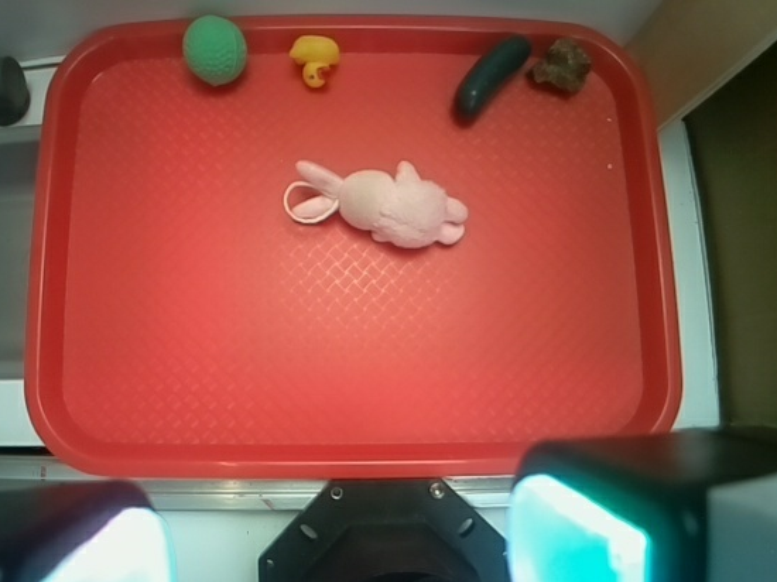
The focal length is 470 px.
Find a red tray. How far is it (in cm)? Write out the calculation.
Location: (342, 455)
Edge pixels: (33, 247), (667, 247)
Apparent span = 667 − 33 = 634 px
Actual span ≈ 41.2 cm
Depth = focal length × actual span ÷ apparent span = 470 × 41.2 ÷ 634 = 30.5 cm
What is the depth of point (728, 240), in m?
0.30
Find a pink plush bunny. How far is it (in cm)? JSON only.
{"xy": [383, 205], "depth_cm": 27.2}
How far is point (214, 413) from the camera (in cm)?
29.1
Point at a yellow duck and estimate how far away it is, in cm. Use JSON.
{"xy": [315, 58], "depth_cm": 30.2}
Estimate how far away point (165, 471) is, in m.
0.28
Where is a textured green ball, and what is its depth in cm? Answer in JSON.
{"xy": [215, 48], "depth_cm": 28.7}
